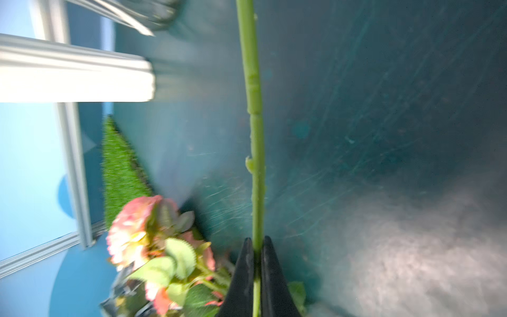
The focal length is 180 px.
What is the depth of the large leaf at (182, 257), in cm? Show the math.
Real span ≈ 4.1 cm
Edges: (174, 238), (190, 274)
Apparent span = √((190 − 174)² + (274 − 238)²) = 39 px
Depth = focal length × real span ÷ apparent span = 180 × 4.1 ÷ 39 = 18.9 cm
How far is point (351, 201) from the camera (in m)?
0.113
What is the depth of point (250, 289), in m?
0.070
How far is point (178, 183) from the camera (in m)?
0.257
